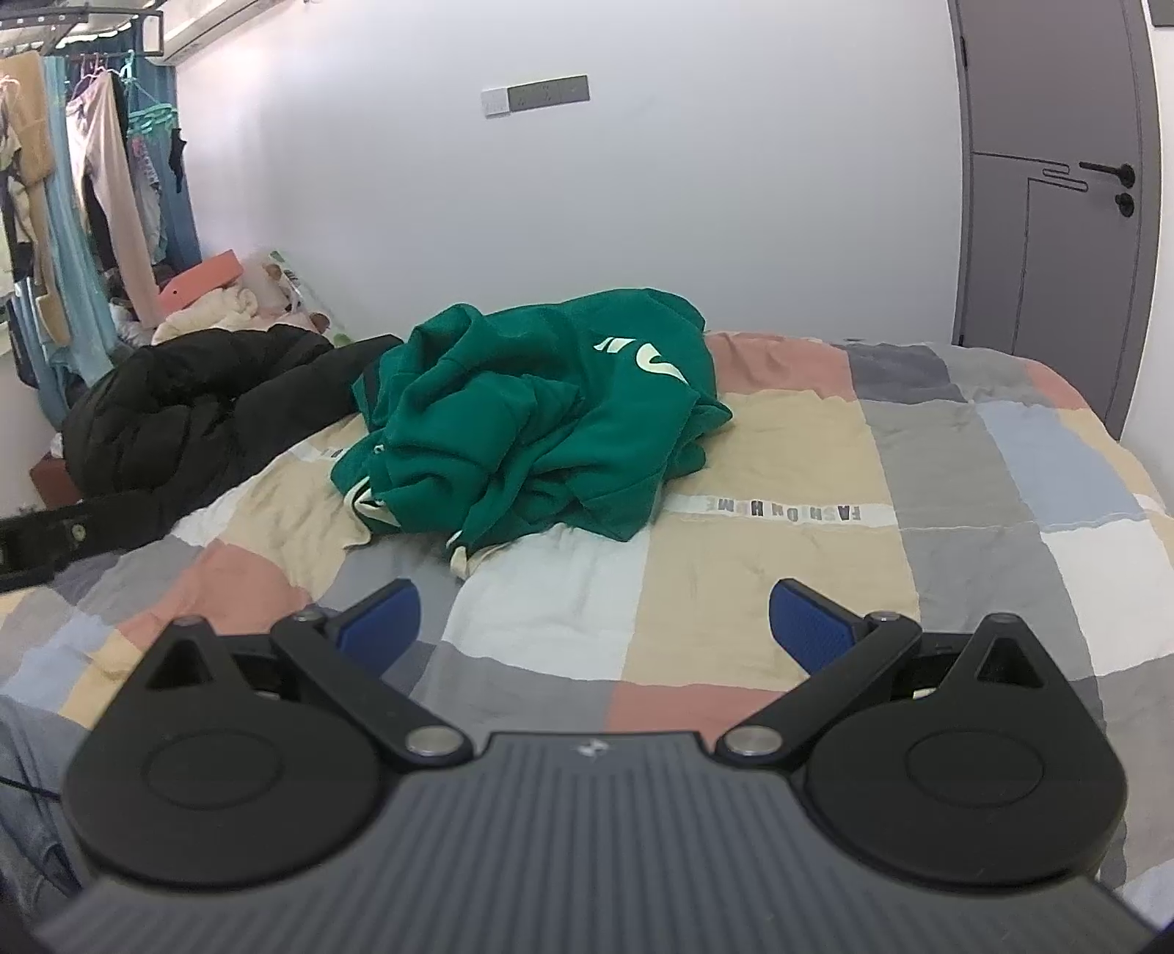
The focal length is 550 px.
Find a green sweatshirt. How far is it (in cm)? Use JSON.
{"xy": [515, 422], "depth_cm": 49.4}
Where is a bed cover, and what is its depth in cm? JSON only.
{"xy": [939, 485], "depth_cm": 48.3}
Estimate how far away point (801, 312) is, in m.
1.642
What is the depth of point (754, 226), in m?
1.517
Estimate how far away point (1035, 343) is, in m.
1.090
